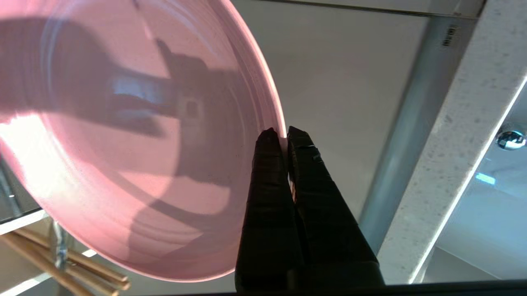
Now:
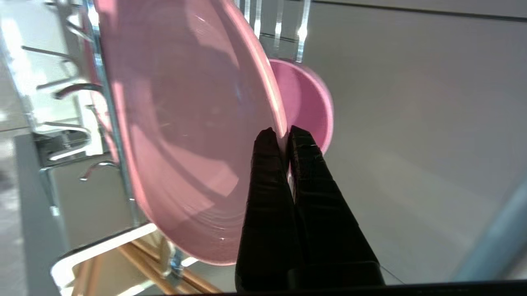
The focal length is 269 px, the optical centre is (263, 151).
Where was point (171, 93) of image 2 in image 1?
[38, 83]
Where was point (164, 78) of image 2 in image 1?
[29, 68]
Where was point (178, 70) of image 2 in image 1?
[39, 59]
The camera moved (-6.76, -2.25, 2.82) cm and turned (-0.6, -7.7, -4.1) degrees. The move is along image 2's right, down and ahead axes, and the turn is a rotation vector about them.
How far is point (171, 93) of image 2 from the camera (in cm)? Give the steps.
Same point in image 1: (38, 83)
Lens distortion: small
Without the rotation = (38, 83) rotated by (0.6, 7.7, 4.1) degrees = (98, 73)
Parallax in x = 98 - 171 = -73 px
Pixels from centre = 98 - 263 = -165 px
Depth = (focal length × move right - pixels from centre × move ahead) / parallax = (269 × (-6.76) - (-165) × 2.82) / (-73) = (-1818.44 - (-465.3)) / (-73) = -1353.14 / (-73) = 18.5 cm
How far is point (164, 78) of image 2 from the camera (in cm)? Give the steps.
Same point in image 1: (29, 68)
Lens distortion: small
Without the rotation = (29, 68) rotated by (0.6, 7.7, 4.1) degrees = (91, 59)
Parallax in x = 91 - 164 = -73 px
Pixels from centre = 91 - 263 = -172 px
Depth = (focal length × move right - pixels from centre × move ahead) / parallax = (269 × (-6.76) - (-172) × 2.82) / (-73) = (-1818.44 - (-485.04)) / (-73) = -1333.4 / (-73) = 18.3 cm
